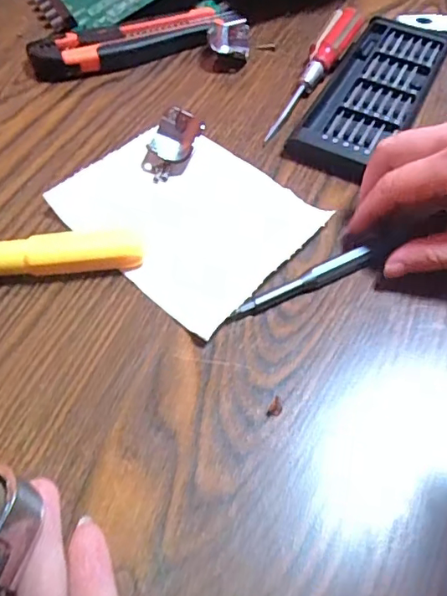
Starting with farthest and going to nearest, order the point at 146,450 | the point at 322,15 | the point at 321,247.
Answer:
the point at 322,15
the point at 321,247
the point at 146,450

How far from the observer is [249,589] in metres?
0.213

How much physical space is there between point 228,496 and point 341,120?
23.7cm

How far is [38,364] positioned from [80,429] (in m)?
0.041

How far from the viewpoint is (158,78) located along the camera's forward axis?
0.381 m

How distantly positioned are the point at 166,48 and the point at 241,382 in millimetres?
269

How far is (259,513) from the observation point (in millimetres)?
227

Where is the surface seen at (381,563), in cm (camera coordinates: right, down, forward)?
(6.2, 10.2, 21.8)

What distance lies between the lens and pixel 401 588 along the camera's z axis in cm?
21.3

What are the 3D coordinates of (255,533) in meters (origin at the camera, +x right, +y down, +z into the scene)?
(0.013, 0.092, 0.224)

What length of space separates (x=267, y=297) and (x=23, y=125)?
0.207 m

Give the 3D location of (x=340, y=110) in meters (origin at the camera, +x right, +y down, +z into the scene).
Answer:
(0.077, -0.124, 0.343)

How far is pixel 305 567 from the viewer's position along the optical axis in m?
0.217

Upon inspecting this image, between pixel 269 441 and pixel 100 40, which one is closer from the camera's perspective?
pixel 269 441

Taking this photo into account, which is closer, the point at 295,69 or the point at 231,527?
the point at 231,527

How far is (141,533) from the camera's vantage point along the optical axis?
0.740ft

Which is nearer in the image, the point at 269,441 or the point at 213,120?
the point at 269,441

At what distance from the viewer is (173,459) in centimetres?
24.0

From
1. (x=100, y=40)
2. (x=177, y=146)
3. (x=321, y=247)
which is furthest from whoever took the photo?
(x=100, y=40)

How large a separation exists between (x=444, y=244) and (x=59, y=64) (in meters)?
0.282

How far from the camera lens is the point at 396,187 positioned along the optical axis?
254mm

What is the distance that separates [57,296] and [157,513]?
0.391 feet

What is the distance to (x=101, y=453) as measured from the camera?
0.795 feet
